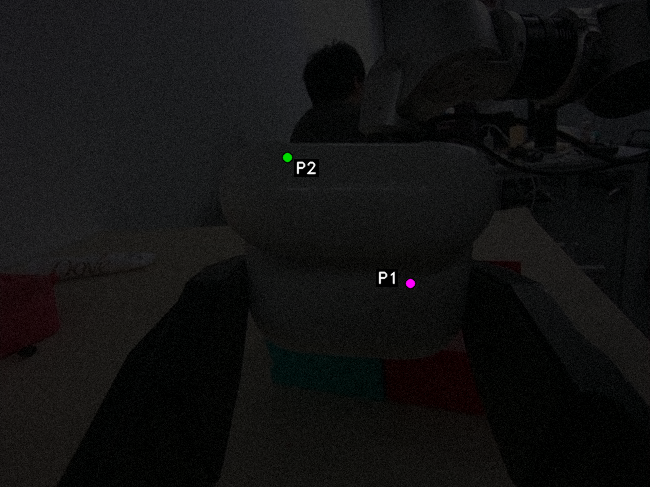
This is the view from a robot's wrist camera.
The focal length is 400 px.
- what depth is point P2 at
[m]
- approximately 0.081 metres
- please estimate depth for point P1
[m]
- approximately 0.082 metres
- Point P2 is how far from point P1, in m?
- approximately 0.036 metres
